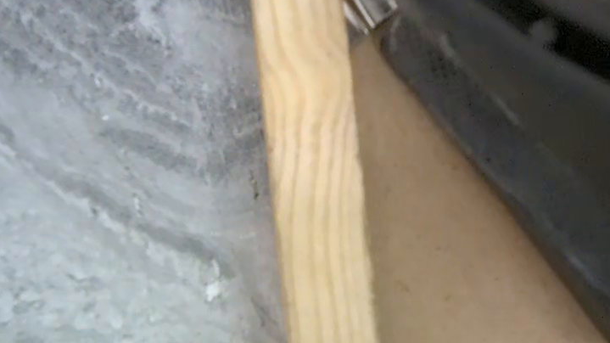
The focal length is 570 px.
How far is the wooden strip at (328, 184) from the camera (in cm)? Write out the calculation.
Physical size: about 1.5 cm
Edges: (272, 190), (361, 181)
Size in pixels = sqrt((361 - 272)^2 + (190 - 181)^2) = 89 px
Distance = focal length * physical size / size in pixels = 570 * 1.5 / 89 = 9.6 cm
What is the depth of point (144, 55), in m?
0.104
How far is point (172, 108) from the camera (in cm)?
10.5
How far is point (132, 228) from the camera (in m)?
0.103
